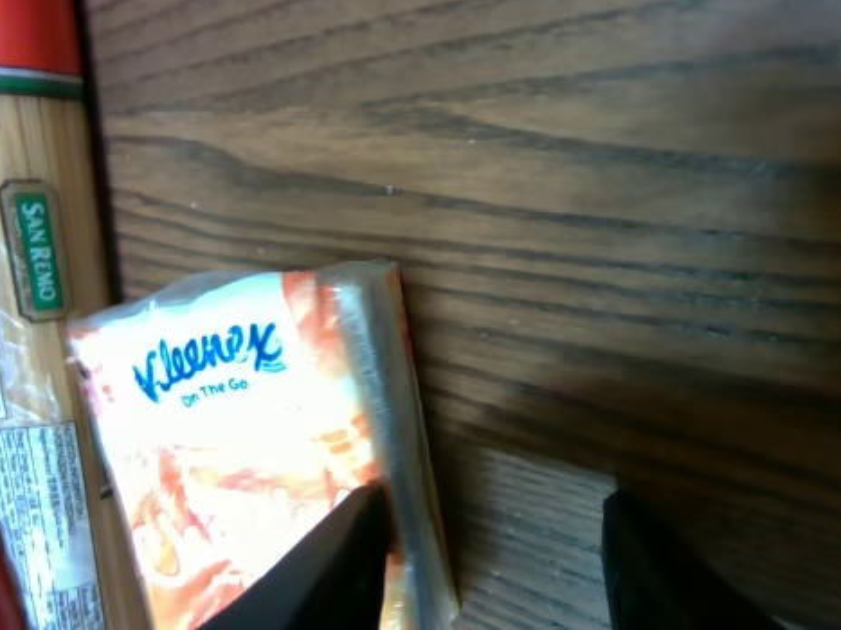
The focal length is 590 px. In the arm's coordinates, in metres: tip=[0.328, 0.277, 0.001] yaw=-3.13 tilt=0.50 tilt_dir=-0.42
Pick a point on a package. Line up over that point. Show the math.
Package: pixel (15, 227)
Going straight down, the gripper lands at: (529, 484)
Offset right in the image ≈ -0.123 m
Offset up in the image ≈ 0.042 m
Image right, in the arm's axes = (cos(yaw), sin(yaw)) = (cos(-3.13), sin(-3.13)) = (-1.000, -0.012)
Image up, in the arm's axes = (-sin(yaw), cos(yaw)) = (0.012, -1.000)
Move = offset right · image right + offset up · image up = -0.123 · (-1.000, -0.012) + 0.042 · (0.012, -1.000) = (0.124, -0.041) m
Target = tip + move = (0.328, 0.277) + (0.124, -0.041) = (0.452, 0.236) m
Length of the move = √(0.124² + (-0.041)²) = 0.131 m
Already lined up (within 0.02 m)? 0.131 ≥ 0.02, so no
